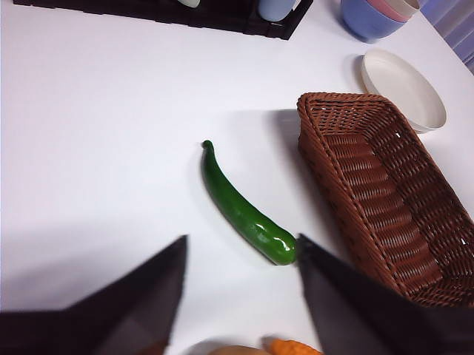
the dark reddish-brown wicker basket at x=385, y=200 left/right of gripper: Right.
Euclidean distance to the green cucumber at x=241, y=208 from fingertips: 195 mm.
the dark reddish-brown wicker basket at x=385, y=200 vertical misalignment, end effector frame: Down 113 mm.
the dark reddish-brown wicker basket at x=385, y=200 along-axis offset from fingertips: 292 mm.
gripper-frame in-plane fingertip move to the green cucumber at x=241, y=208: Left 1 mm, down 71 mm.
